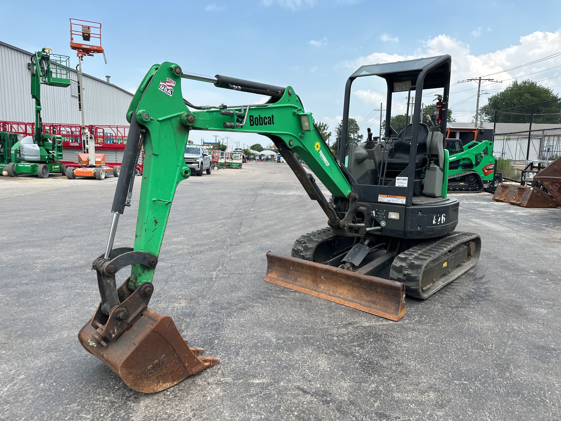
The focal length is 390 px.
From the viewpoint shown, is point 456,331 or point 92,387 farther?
point 456,331

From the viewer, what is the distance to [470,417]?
8.91ft

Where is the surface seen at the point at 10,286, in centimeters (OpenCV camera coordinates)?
(-346, 98, 504)

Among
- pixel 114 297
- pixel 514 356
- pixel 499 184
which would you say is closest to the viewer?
pixel 114 297

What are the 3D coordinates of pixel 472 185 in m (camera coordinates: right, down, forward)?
(8.88, -1.15, 18.17)

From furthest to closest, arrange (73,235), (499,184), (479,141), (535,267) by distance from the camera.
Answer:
(479,141), (499,184), (73,235), (535,267)

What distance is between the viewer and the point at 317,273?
192 inches

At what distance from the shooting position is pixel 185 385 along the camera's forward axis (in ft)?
9.93

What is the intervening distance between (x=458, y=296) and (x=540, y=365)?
1.61m

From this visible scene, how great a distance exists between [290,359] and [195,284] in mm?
2249

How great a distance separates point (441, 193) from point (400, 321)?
2188mm

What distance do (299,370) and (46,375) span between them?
79.9 inches

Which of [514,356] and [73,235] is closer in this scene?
[514,356]

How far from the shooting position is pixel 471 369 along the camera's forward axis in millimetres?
3318

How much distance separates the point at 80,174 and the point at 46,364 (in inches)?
807

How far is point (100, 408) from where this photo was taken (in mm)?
2742

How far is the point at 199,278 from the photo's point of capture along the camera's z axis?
218 inches

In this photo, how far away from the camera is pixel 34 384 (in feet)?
9.90

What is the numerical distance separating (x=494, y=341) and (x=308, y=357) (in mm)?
1865

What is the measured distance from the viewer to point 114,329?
2803 mm

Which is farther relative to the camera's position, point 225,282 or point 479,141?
point 479,141

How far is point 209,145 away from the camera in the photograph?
2416 inches

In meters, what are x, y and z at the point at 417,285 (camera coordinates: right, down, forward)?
(1.59, 0.86, 4.55)
